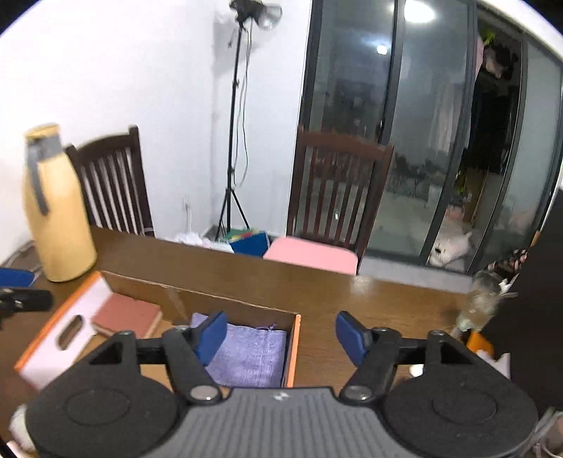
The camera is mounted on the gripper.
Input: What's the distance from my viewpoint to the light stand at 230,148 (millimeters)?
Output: Approximately 1517 millimeters.
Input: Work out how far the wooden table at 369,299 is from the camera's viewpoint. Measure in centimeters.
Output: Depth: 46.7 centimeters.
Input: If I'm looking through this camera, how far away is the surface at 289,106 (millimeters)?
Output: 1492 millimeters or so.
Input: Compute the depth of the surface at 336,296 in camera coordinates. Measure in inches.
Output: Depth: 18.4 inches.
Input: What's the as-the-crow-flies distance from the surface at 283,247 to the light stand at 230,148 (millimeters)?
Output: That's roughly 829 millimeters.
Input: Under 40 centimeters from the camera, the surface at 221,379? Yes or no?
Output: yes
